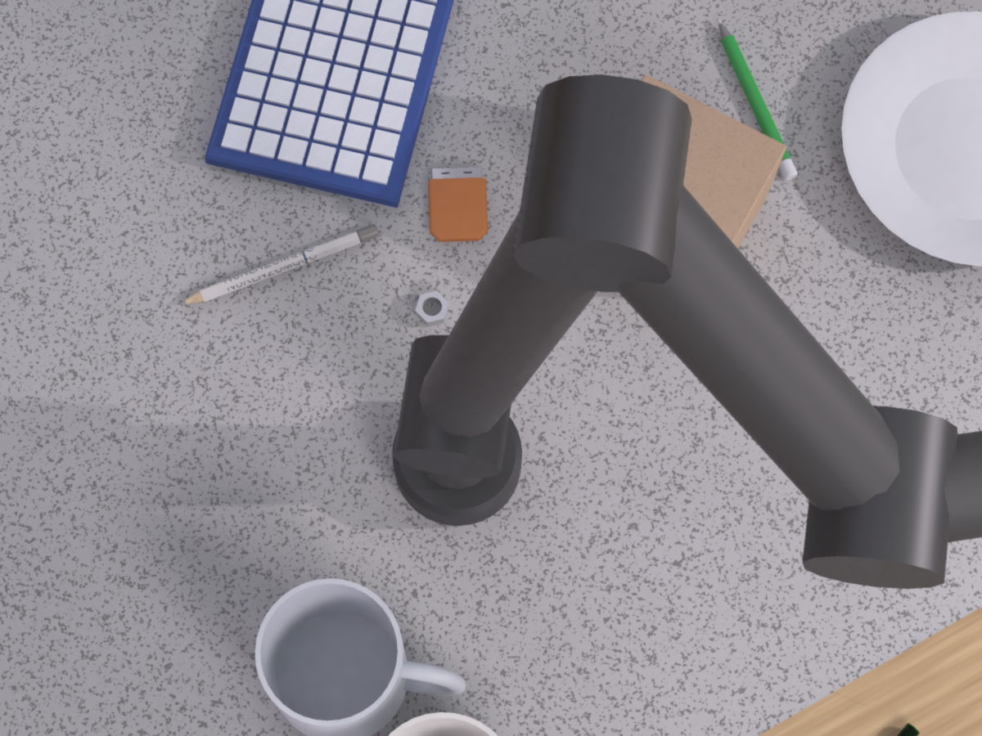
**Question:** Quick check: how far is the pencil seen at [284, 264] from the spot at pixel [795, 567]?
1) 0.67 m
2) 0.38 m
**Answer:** 2

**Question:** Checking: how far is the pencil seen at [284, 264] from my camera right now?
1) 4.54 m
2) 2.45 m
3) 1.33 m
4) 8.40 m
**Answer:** 3

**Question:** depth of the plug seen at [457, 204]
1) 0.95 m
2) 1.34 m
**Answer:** 2

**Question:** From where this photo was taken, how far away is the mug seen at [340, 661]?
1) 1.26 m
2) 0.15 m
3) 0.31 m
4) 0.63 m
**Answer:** 1

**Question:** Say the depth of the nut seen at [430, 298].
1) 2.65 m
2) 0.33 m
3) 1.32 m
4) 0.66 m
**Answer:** 3

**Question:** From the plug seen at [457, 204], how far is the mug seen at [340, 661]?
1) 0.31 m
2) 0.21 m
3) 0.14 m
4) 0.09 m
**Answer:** 1

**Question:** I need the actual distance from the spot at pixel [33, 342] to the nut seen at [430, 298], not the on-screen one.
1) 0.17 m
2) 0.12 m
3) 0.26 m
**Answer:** 3

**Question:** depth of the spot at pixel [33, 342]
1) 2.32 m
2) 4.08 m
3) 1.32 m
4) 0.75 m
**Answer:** 3

